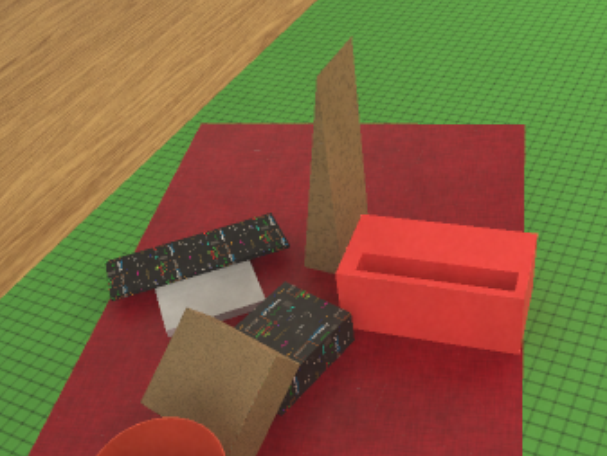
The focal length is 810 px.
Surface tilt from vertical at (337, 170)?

around 1 deg

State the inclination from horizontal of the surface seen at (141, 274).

around 10 deg

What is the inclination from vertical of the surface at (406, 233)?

around 90 deg

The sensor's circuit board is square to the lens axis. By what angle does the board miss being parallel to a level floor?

around 51 deg

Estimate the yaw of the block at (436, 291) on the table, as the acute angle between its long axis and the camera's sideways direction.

around 19 deg

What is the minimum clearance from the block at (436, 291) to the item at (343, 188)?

around 1.7 centimeters

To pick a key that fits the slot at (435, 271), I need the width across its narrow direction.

around 2.1 centimeters

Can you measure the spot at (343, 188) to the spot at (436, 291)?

around 13.1 centimeters

